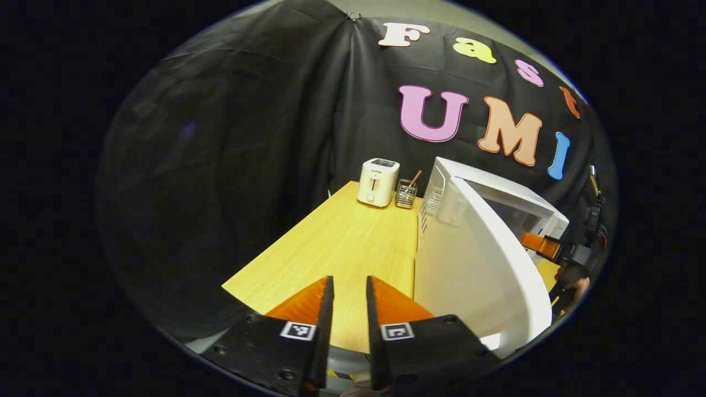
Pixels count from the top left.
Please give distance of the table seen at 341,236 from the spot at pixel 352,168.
~50.9 cm

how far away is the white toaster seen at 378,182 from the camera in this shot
~59.5 cm

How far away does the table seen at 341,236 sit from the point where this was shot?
~45.0 cm

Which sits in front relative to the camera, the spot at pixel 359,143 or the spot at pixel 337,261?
The spot at pixel 337,261

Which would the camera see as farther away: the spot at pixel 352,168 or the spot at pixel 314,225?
The spot at pixel 352,168

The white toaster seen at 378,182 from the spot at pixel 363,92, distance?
~53.8 cm

